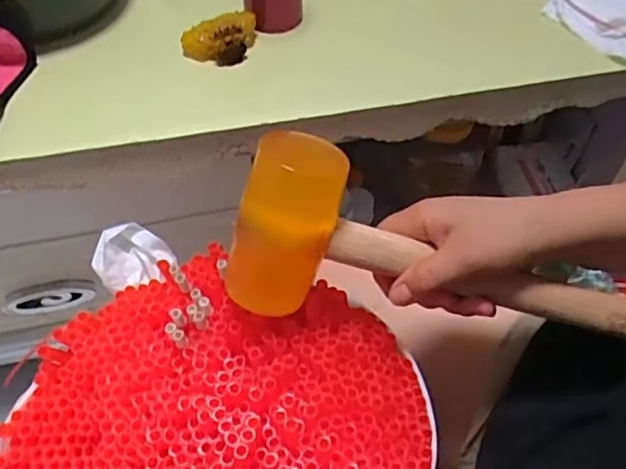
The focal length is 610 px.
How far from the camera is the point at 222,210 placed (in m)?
0.732

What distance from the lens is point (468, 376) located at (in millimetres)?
532

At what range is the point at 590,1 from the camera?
0.749m

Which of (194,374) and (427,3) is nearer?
(194,374)

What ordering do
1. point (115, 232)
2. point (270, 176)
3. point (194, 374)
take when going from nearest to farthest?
1. point (270, 176)
2. point (194, 374)
3. point (115, 232)

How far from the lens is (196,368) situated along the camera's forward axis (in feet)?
1.357

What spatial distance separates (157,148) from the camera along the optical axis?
1.977ft

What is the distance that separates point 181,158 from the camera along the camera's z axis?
24.58 inches

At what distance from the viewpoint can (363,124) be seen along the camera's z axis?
0.645m

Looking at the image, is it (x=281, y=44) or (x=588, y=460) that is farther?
(x=281, y=44)

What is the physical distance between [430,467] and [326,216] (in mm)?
170

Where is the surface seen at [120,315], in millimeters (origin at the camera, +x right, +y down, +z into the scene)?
(-137, 58, 440)

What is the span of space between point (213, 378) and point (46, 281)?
1.498ft

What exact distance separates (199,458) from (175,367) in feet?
0.223

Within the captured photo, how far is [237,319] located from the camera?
436mm

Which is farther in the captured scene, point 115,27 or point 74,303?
point 74,303

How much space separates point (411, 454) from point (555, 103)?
479 millimetres

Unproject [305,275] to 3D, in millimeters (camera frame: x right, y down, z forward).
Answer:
(-4, 27, 402)

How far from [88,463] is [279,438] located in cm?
12.8

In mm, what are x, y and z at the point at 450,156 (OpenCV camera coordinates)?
(211, -120, 914)

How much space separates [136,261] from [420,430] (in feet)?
0.876

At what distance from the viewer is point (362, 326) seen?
1.439 ft

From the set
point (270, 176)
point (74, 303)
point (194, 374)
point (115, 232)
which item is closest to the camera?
point (270, 176)
